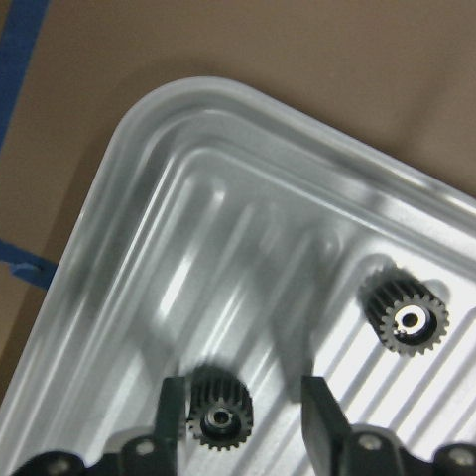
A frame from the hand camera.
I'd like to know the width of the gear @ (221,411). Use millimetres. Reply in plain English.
The estimated width of the gear @ (221,411) is 20mm.
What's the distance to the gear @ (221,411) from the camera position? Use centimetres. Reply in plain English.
The gear @ (221,411) lies at roughly 15.3cm from the camera.
